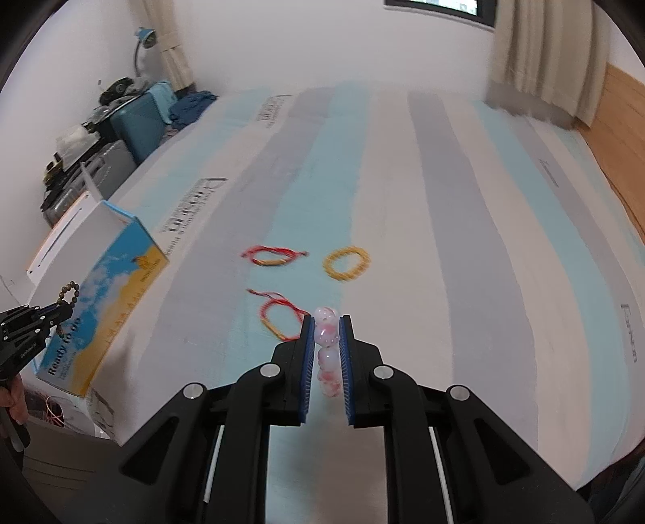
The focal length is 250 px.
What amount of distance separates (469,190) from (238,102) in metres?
0.993

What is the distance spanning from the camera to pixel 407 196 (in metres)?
0.482

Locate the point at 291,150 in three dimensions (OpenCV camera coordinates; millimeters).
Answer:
(-104, -308, 629)

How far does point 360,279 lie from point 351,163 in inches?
13.18

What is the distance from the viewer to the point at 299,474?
0.676ft

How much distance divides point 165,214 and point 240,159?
0.857ft

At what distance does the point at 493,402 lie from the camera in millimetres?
232

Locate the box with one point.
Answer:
(97, 282)

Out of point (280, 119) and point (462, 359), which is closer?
point (462, 359)

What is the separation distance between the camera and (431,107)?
0.757m

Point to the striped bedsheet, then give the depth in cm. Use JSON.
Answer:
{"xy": [464, 226], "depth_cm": 42.0}

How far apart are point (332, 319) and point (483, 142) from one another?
32.41 inches

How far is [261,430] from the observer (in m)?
0.051

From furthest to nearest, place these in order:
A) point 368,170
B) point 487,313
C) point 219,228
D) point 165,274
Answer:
point 368,170, point 219,228, point 165,274, point 487,313

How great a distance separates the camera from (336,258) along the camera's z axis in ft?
1.268

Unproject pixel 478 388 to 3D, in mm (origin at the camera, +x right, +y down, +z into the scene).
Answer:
(191, 162, 247)

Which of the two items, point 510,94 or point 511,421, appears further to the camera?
point 510,94

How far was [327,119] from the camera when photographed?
2.428 ft

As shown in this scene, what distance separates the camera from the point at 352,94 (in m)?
0.831
